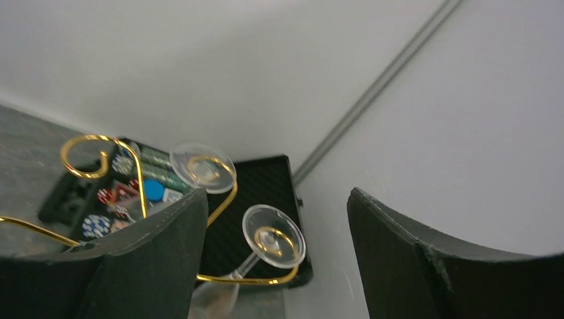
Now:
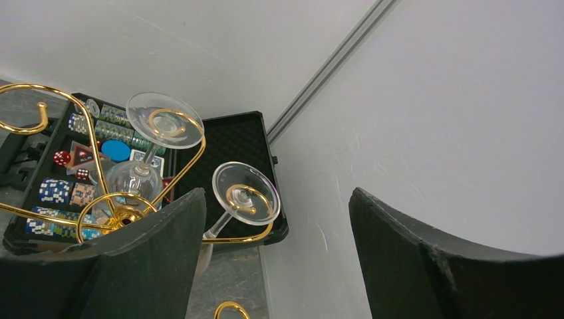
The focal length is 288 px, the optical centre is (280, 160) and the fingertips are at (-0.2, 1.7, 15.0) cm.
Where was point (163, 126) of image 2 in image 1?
[200, 172]
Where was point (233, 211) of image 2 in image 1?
[260, 252]
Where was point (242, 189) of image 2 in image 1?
[269, 232]
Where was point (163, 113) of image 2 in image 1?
[201, 159]
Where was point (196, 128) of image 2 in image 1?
[229, 173]
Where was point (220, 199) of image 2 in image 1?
[249, 240]
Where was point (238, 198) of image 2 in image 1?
[265, 240]
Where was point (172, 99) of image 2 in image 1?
[209, 147]
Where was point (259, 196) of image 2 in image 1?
[285, 239]
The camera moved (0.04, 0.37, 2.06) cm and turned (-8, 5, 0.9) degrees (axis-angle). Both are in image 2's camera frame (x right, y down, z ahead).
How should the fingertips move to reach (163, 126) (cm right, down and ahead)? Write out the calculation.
Match in image 1: (200, 172)
Lens distortion: small
Corrected for the turn = (200, 172) rotated by (8, -5, -0.9) degrees = (172, 133)
Shift in x = 172 - 163 = 9 px, too small to triangulate
Depth by eye: about 25.5 cm
Right of the camera = (x - centre x) * depth / focal length = (163 - 280) * 25.5 / 288 = -10.4 cm
Down from the camera = (y - centre y) * depth / focal length = (126 - 160) * 25.5 / 288 = -3.0 cm
Offset = (right, down, depth) - fingertips = (-10.4, -3.0, 25.5) - (-0.2, 1.7, 15.0) = (-10.2, -4.7, 10.5) cm
Between the fingers? no
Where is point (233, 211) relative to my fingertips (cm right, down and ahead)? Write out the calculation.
Match in image 1: (260, 252)
Lens distortion: small
Corrected for the turn = (260, 252) rotated by (8, -5, -0.9) degrees = (237, 210)
Shift in x = 237 - 233 = 4 px, too small to triangulate
Depth by eye: about 24.6 cm
Right of the camera = (x - centre x) * depth / focal length = (233 - 280) * 24.6 / 288 = -4.0 cm
Down from the camera = (y - centre y) * depth / focal length = (211 - 160) * 24.6 / 288 = 4.4 cm
Offset = (right, down, depth) - fingertips = (-4.0, 4.4, 24.6) - (-0.2, 1.7, 15.0) = (-3.8, 2.7, 9.6) cm
Between the fingers? no
